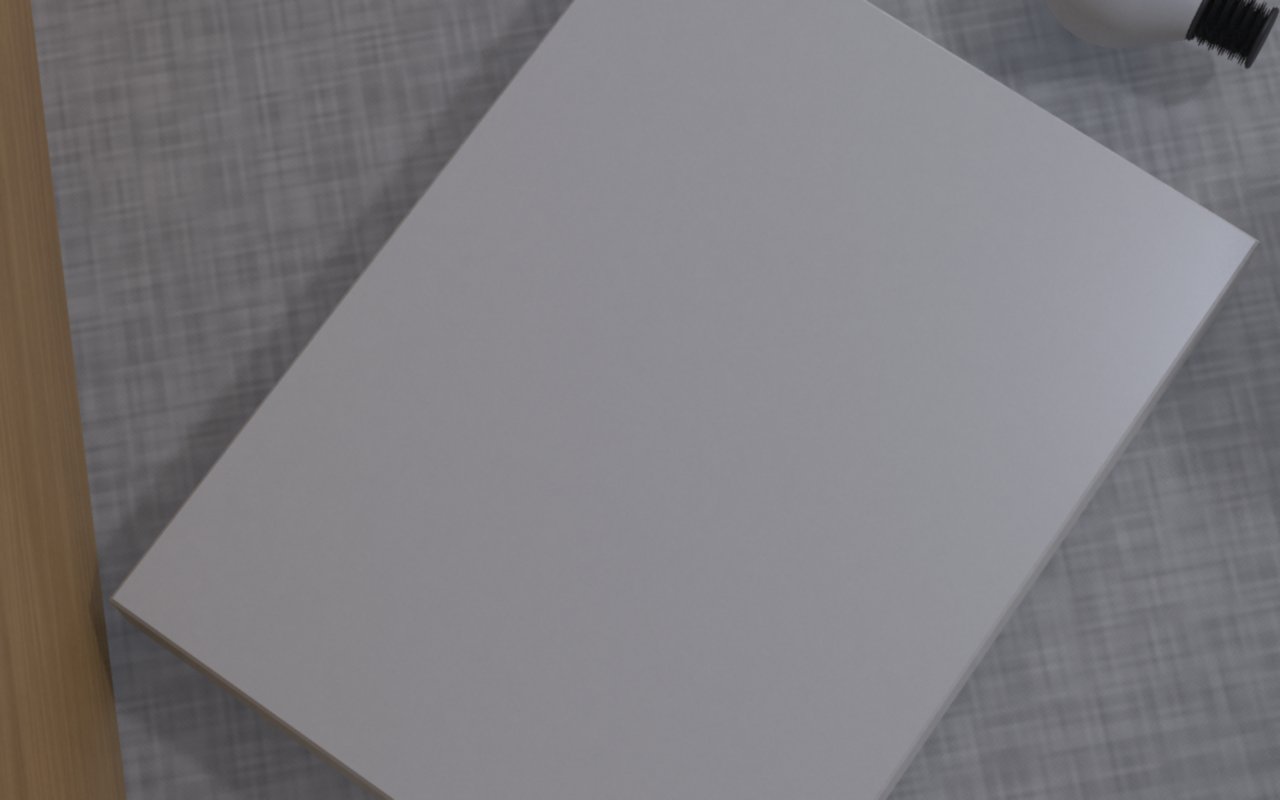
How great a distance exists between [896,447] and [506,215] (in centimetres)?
10.9

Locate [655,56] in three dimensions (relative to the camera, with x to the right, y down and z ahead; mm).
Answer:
(4, -83, 690)

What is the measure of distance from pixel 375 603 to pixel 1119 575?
175mm

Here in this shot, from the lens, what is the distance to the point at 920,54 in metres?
0.687

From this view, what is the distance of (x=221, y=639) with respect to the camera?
650 mm

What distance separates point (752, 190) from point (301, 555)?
5.40 inches

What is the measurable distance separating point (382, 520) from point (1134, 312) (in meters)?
0.182

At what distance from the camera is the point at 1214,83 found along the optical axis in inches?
27.88

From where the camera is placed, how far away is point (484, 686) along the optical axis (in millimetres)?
644

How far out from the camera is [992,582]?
646 millimetres

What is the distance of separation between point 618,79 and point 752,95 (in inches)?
1.29

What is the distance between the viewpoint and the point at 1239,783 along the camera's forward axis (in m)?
0.655

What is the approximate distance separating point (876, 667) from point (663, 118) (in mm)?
143

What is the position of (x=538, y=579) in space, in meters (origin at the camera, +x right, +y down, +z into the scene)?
(-0.023, 0.041, 0.651)

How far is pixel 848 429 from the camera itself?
659 mm

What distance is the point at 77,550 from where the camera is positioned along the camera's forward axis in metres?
0.660

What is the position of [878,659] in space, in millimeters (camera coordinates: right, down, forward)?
(54, 59, 642)

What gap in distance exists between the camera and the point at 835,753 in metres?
0.636
